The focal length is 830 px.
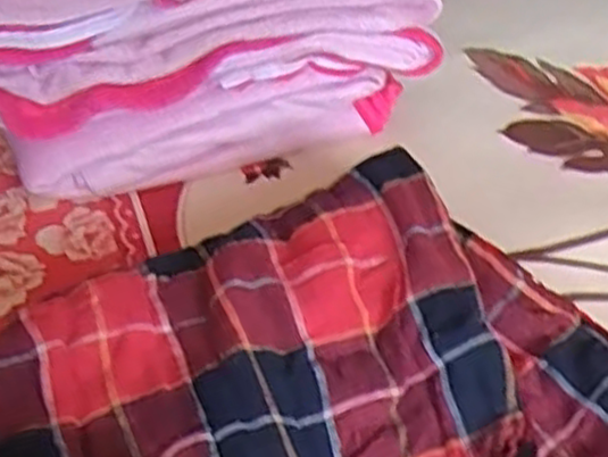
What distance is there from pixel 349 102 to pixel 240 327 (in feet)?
1.151

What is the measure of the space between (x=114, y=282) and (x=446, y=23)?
63.7 cm

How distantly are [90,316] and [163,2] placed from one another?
0.300 metres

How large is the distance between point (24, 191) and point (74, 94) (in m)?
0.114

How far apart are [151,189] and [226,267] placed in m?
0.246

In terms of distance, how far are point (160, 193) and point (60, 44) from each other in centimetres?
16.9

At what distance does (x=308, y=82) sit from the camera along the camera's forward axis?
30.98 inches

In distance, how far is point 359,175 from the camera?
0.661 m

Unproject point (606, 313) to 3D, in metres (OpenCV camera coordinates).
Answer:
(0.242, 0.068, 0.658)

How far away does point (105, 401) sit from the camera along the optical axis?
51.0 cm

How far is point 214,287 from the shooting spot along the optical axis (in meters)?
0.555

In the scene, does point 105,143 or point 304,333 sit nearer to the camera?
point 304,333

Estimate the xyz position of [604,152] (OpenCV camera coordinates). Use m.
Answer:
(0.308, -0.077, 0.850)

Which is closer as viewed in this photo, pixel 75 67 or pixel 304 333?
pixel 304 333

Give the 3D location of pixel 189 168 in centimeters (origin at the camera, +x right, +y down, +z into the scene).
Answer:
(-11.0, -5.7, 79.8)

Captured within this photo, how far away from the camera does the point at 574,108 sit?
2.998ft

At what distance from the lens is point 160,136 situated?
2.506 ft

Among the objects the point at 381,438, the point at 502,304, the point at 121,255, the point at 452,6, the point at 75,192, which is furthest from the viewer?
the point at 452,6

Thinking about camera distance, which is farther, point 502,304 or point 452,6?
point 452,6

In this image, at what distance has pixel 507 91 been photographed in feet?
3.096

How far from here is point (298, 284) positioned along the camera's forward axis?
1.859 feet

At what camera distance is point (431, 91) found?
921 millimetres

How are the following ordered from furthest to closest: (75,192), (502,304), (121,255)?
(75,192) > (121,255) > (502,304)
